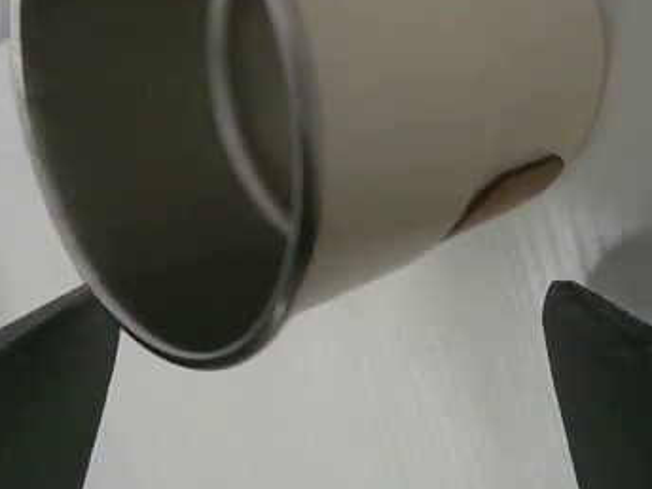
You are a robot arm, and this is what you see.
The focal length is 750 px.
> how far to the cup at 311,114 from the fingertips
6.8 cm
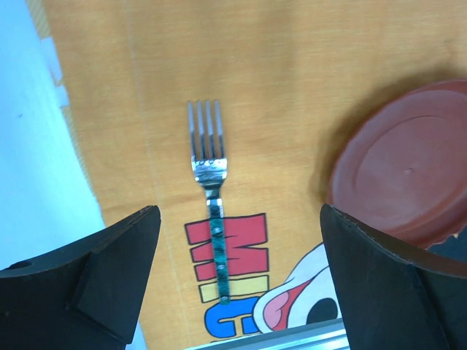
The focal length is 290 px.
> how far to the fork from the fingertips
8.8 cm
